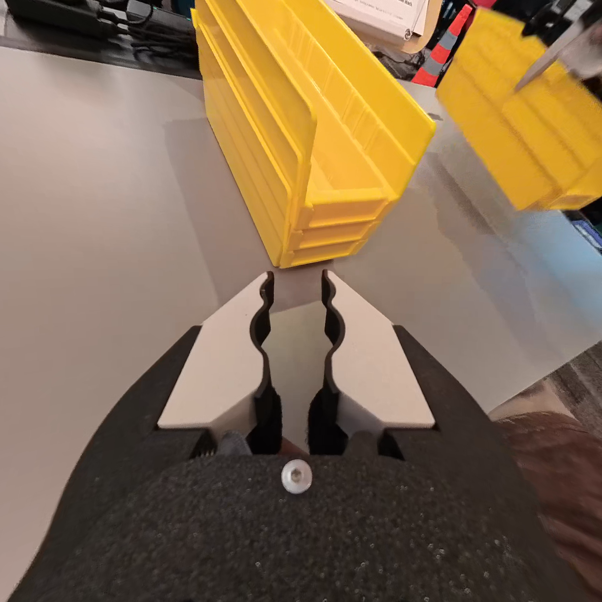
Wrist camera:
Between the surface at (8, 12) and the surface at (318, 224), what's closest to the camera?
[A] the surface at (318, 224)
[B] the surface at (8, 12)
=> A
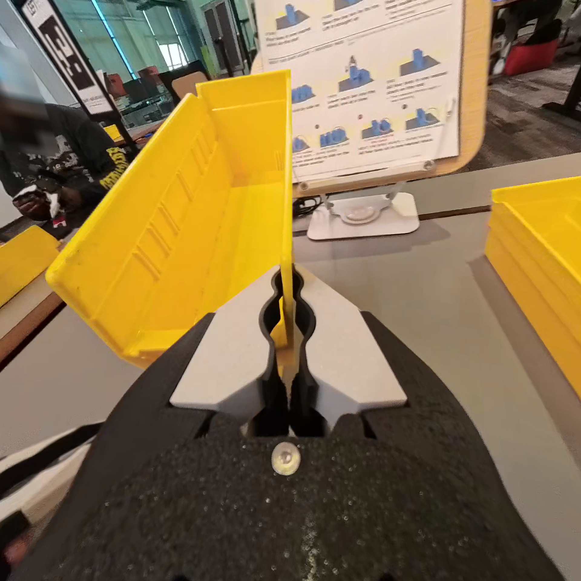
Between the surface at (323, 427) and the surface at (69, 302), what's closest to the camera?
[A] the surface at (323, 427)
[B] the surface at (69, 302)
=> B
